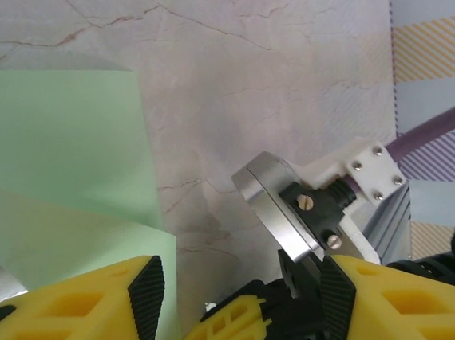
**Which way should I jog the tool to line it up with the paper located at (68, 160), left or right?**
Left.

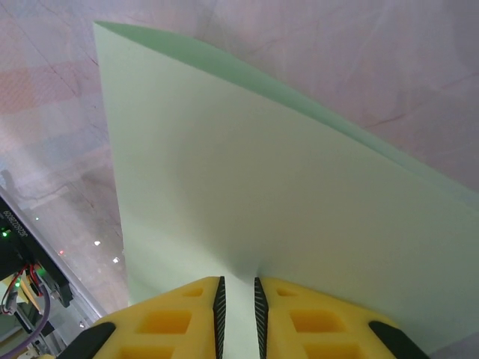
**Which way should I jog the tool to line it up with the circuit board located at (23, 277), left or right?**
Left.

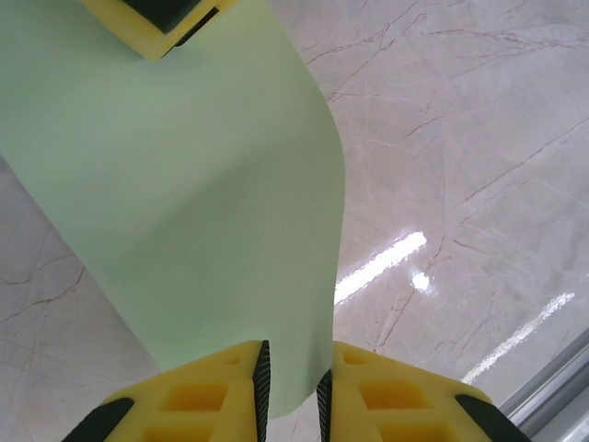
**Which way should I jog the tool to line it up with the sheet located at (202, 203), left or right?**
Left.

